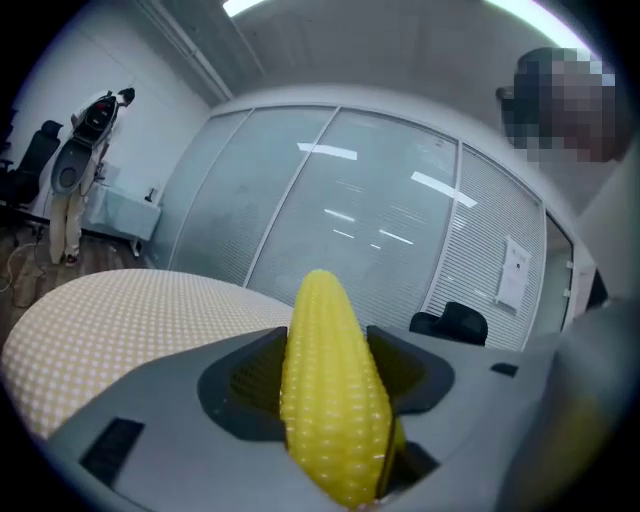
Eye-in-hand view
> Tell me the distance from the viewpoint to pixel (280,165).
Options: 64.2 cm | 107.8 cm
107.8 cm
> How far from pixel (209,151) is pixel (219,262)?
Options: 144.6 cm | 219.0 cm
144.6 cm
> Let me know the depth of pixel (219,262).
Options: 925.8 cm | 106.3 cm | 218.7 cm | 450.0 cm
106.3 cm
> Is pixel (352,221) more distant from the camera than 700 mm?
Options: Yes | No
Yes
